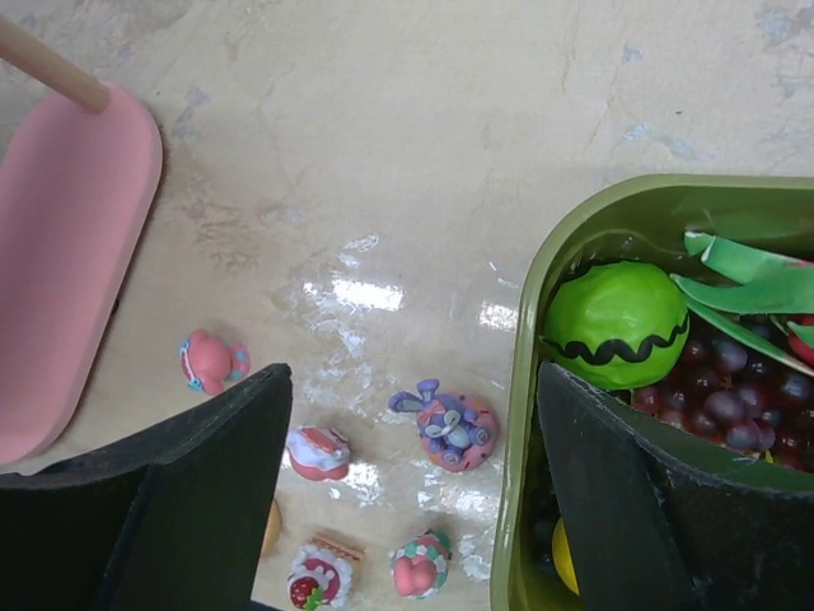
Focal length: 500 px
Relative to the yellow fruit seen at (557, 547), is a leftward gripper move in the camera view a move away from or toward it?
Away from.
Would shoving the green fruit seen at (617, 321) rightward bring it closer to the middle of the picture?
No.
Which would be the incorrect pick if the instruction was 'take the one on the left in this view', the purple-and-pink bunny toy or the green fruit seen at (617, 321)?
The green fruit.
If this image were a map with north pointing down, which of the purple-and-pink bunny toy or the green fruit seen at (617, 321) would lie further north?
The purple-and-pink bunny toy.
Would it be wrong to say the yellow fruit seen at (557, 547) is in the right half of the picture?
No.
